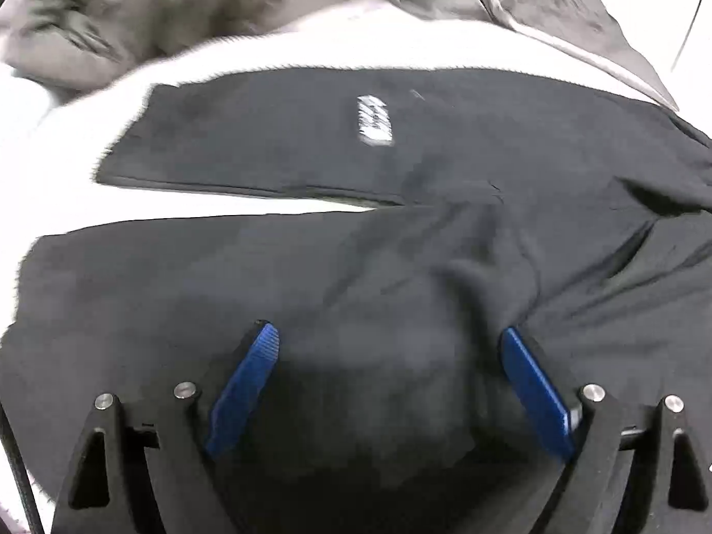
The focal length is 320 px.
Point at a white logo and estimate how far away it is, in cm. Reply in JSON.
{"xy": [374, 120], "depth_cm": 23.6}
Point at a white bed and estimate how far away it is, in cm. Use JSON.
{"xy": [217, 205], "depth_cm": 17.7}
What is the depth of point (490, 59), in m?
0.383
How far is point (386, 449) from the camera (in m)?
0.105
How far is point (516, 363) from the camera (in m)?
0.093
